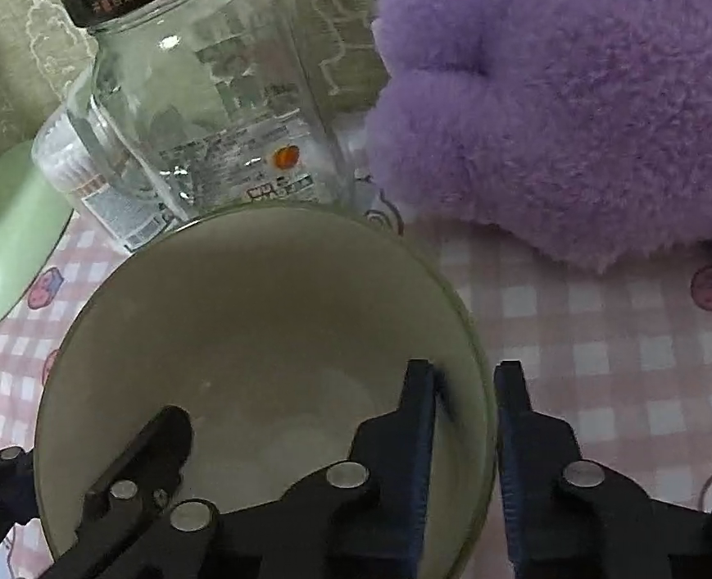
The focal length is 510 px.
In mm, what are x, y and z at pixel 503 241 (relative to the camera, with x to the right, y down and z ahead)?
(58, -19, 194)

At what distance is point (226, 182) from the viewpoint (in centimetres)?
17.2

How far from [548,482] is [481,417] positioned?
0.03 m

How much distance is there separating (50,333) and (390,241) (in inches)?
8.51

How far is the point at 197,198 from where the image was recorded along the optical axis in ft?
0.58

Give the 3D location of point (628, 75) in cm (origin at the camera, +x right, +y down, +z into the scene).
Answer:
(7.9, -6.4, 12.4)

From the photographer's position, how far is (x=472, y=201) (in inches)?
6.91

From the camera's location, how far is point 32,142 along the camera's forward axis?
33.6 cm

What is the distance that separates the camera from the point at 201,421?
170 millimetres

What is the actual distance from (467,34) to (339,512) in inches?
6.38

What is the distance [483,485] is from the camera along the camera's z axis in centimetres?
9.1

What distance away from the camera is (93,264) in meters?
0.26

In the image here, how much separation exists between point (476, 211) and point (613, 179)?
52 millimetres

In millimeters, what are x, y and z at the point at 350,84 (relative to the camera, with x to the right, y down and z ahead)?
(-6, -110, 258)

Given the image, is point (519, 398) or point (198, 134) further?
point (198, 134)

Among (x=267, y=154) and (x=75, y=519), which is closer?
(x=75, y=519)

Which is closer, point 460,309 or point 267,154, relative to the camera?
point 460,309

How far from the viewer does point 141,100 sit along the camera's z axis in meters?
0.15

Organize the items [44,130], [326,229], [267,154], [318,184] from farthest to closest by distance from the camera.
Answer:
[44,130] > [318,184] > [267,154] > [326,229]

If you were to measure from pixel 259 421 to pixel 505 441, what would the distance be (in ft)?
0.34

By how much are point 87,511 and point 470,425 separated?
0.324 ft

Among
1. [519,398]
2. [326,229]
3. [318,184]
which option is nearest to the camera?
[519,398]

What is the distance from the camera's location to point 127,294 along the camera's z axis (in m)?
0.15
